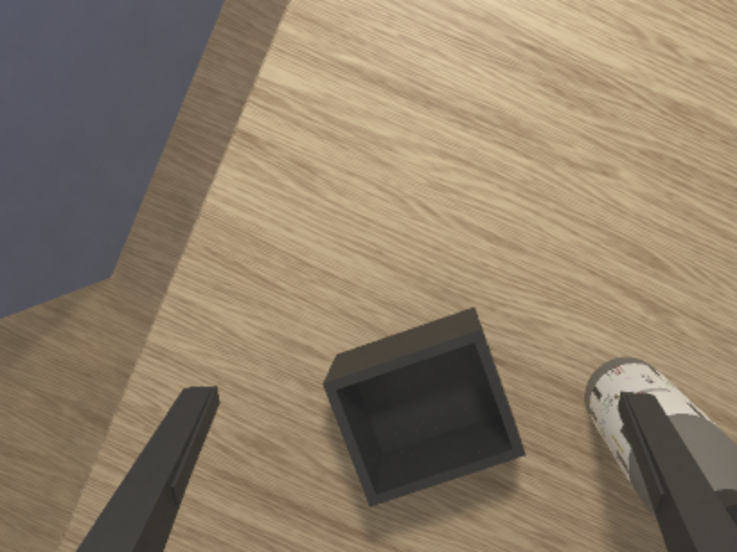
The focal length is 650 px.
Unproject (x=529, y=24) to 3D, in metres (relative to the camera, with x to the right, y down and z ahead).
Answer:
(0.105, -0.164, 0.404)

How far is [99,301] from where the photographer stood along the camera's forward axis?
1262 mm

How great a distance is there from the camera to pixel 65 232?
39.51 inches

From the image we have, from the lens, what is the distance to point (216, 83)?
116.7 cm

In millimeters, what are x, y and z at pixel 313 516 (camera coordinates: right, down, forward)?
(-37, 170, 480)

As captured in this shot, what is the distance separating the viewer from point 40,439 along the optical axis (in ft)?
4.343

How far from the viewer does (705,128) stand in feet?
1.328

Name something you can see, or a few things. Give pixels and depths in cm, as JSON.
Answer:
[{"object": "bottle", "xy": [696, 436], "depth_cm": 31.9}, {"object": "bin", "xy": [423, 407], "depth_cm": 45.5}]

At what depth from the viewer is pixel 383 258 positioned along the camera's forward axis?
44.1 cm

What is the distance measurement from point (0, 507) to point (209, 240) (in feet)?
3.887

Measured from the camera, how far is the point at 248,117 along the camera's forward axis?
0.433 metres

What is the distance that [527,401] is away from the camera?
1.476 feet
